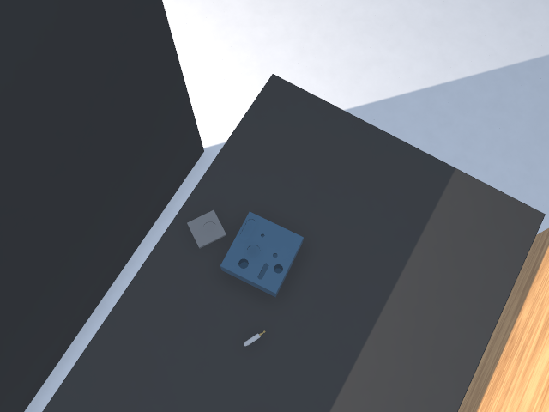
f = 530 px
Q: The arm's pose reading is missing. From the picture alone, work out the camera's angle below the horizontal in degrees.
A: 71
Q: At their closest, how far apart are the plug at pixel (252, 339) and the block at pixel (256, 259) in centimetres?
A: 7
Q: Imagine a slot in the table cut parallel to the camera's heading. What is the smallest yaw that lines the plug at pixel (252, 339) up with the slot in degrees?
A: 55
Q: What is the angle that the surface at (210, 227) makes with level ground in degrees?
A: 2
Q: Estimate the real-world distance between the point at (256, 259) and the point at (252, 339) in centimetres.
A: 15
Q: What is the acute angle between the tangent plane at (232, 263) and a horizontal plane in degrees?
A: 0
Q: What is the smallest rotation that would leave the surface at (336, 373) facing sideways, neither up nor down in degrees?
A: 90
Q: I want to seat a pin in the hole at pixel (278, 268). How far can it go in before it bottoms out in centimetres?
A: 4
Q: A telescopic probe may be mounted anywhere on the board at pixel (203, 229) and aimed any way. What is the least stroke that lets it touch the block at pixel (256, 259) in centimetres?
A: 3
